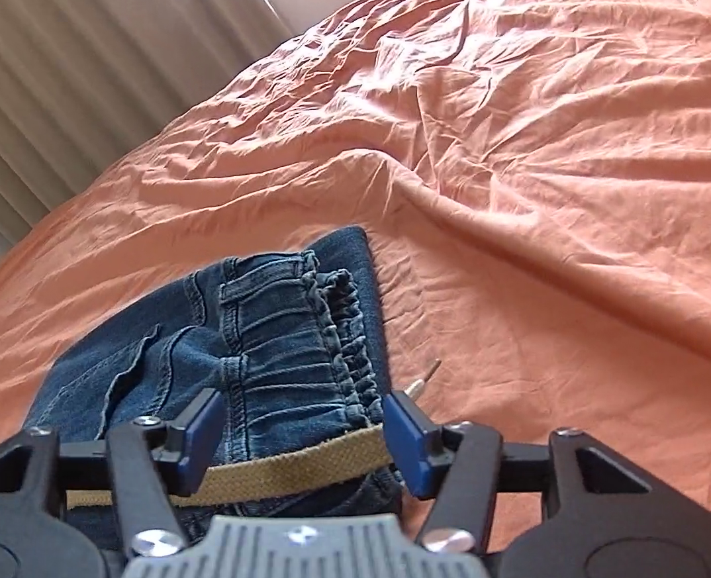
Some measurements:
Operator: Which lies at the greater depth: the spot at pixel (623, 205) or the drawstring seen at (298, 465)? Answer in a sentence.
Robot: The spot at pixel (623, 205) sits farther back.
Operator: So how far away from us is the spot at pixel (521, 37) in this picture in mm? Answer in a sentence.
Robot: The depth is 432 mm.
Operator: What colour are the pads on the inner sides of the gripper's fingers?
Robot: Dark blue
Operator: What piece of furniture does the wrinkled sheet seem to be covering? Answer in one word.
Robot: Bed
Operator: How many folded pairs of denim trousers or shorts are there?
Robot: There is one folded denim garment.
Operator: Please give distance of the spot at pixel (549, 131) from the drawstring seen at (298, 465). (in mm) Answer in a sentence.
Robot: My estimate is 272 mm.
